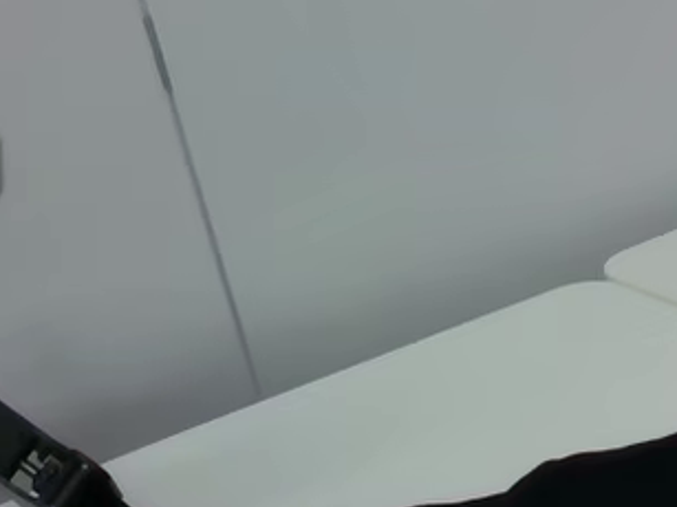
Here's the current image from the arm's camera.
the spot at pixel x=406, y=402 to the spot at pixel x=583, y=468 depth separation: 0.119 meters
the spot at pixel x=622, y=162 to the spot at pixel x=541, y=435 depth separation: 0.231 meters
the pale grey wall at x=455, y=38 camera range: 0.809 meters
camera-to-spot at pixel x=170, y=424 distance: 0.809 meters
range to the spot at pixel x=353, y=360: 0.841 meters
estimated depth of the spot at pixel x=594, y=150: 0.861 meters
